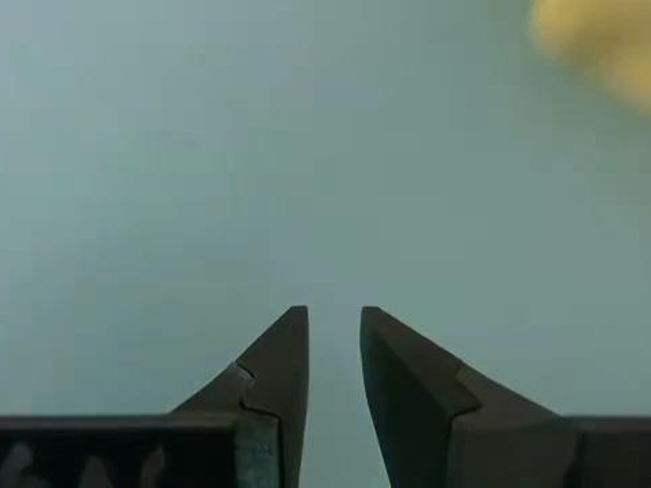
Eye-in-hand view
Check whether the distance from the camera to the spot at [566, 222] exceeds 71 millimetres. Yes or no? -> Yes.
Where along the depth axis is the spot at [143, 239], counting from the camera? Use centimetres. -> 14.8 centimetres.
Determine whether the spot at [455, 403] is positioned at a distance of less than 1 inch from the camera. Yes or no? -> No.
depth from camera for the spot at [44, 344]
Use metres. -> 0.136 metres.
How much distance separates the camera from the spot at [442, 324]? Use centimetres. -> 15.5 centimetres.
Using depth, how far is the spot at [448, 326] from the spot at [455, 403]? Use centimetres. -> 9.7 centimetres.
